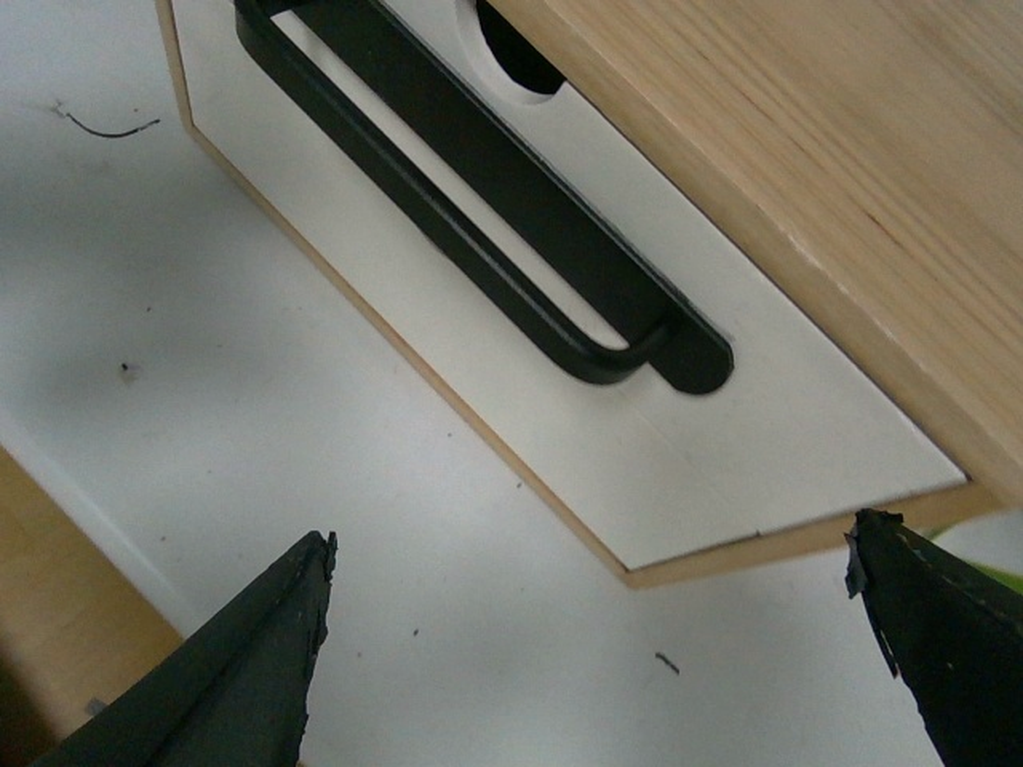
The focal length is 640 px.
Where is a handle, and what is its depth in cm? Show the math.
Position in the image: (641, 304)
Edge pixels: (432, 240), (524, 145)
Size in pixels = √((524 - 432)² + (240 - 145)²) = 132 px
Actual size ≈ 3.8 cm
Depth = focal length · actual size / size in pixels = 640 · 3.8 / 132 = 18.4 cm
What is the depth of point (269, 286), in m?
0.336
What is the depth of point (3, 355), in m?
0.283
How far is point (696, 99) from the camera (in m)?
0.159
